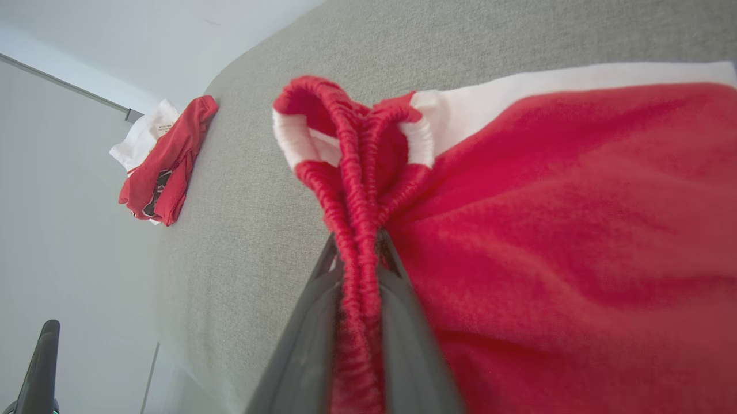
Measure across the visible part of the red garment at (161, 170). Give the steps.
Physical size ≈ 18.0 cm
Endpoints: (143, 219), (186, 108)
Size in pixels = √((186 − 143)² + (219 − 108)²) = 119 px
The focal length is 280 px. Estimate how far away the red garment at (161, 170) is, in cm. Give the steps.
Depth = focal length × physical size / size in pixels = 280 × 18.0 / 119 = 42.4 cm
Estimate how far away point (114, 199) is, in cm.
91.5
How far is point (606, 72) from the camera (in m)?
0.117
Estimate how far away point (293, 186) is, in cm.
23.7
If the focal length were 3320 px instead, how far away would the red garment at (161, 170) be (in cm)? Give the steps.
Depth = focal length × physical size / size in pixels = 3320 × 18.0 / 119 = 502.2 cm
